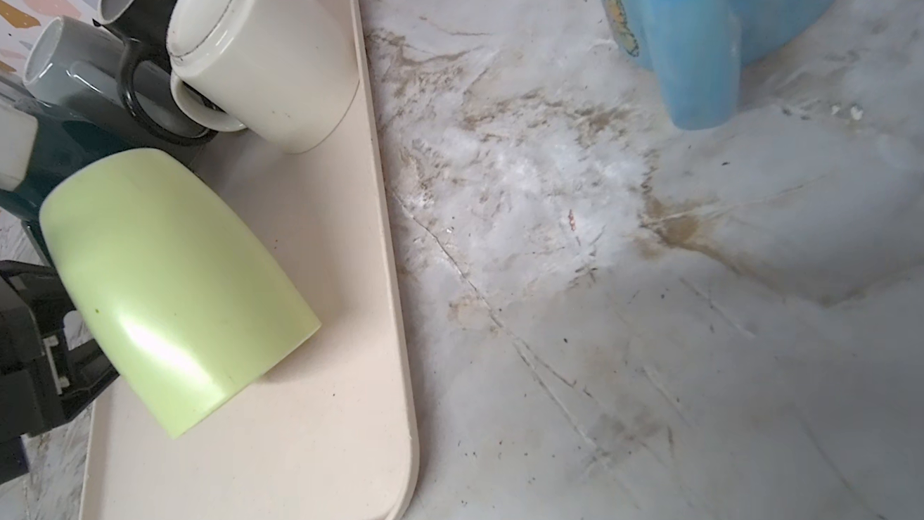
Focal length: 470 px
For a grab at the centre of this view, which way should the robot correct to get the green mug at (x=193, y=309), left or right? left
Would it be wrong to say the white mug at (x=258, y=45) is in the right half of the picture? yes
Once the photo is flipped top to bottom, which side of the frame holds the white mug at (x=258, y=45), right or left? left
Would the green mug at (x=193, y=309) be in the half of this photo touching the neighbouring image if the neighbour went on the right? no
